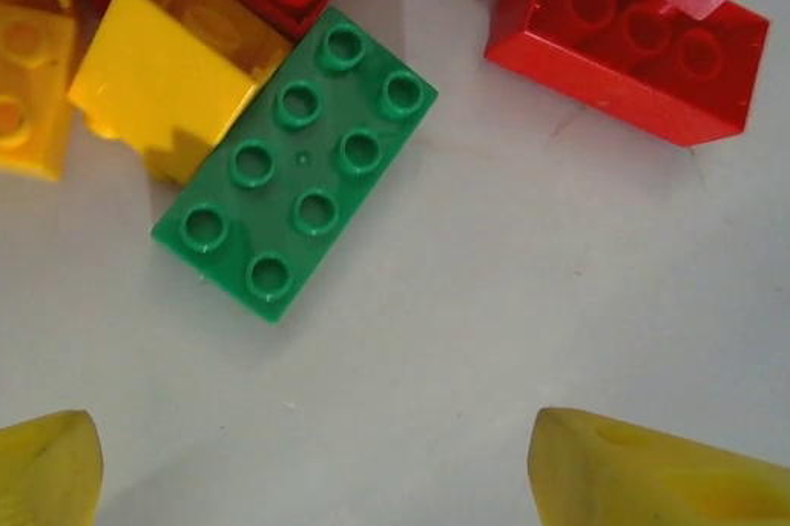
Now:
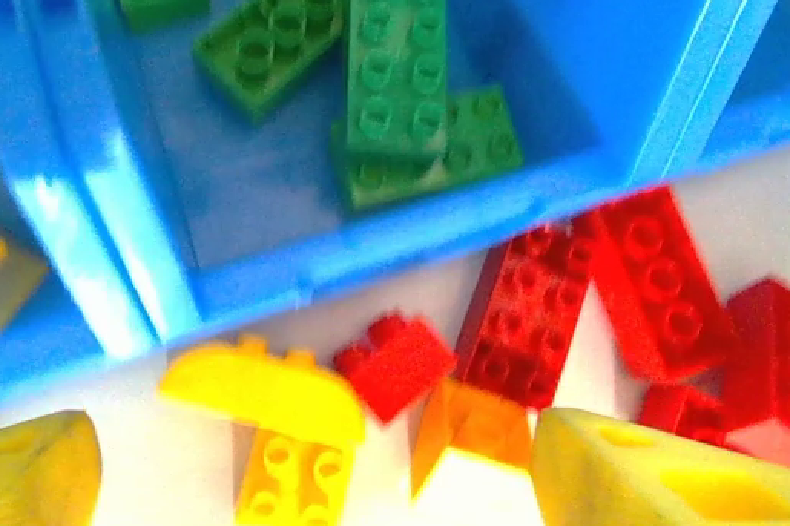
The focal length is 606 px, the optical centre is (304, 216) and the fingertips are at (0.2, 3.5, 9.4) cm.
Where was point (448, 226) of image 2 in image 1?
out of view
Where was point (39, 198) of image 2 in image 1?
out of view
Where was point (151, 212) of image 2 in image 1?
out of view
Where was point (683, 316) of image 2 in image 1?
out of view
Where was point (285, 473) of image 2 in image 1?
out of view
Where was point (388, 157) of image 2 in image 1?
out of view
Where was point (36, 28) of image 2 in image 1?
out of view
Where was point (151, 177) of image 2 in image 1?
out of view
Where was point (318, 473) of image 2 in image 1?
[3, 47]
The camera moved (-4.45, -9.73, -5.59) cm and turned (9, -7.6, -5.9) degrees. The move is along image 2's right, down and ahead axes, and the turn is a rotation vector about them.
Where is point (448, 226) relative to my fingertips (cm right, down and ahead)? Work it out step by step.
In image 1: out of view, so can't triangulate
Estimated depth ~ 17.0 cm
Right of the camera = (x - centre x) * depth / focal length = (448 - 304) * 17.0 / 606 = 4.0 cm
Down from the camera = (y - centre y) * depth / focal length = (226 - 216) * 17.0 / 606 = 0.3 cm
Offset = (right, down, depth) - fingertips = (4.0, 0.3, 17.0) - (0.2, 3.5, 9.4) = (3.8, -3.2, 7.6) cm
Between the fingers? no
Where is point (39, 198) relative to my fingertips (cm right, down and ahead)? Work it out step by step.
In image 1: out of view, so can't triangulate
Estimated depth ~ 11.1 cm
Right of the camera = (x - centre x) * depth / focal length = (39 - 304) * 11.1 / 606 = -4.9 cm
Down from the camera = (y - centre y) * depth / focal length = (198 - 216) * 11.1 / 606 = -0.3 cm
Offset = (right, down, depth) - fingertips = (-4.9, -0.3, 11.1) - (0.2, 3.5, 9.4) = (-5.1, -3.8, 1.7) cm
Between the fingers? no
